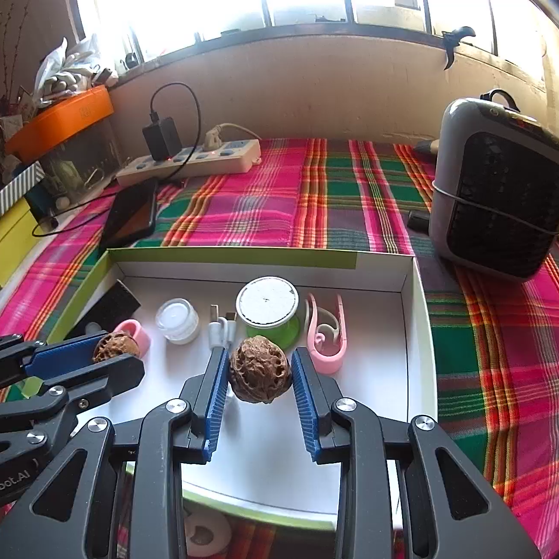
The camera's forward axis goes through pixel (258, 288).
Input: What are the camera-frame x, y, z coordinates of the walnut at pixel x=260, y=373, in centimeters? The axes are x forward, y right, z up.
Output: 10.4, 0.1, -3.4
Input: The camera defines the axes x forward, y right, z up. What's the position of the power strip relative to it in centimeters?
Output: 32.1, -3.1, 17.4
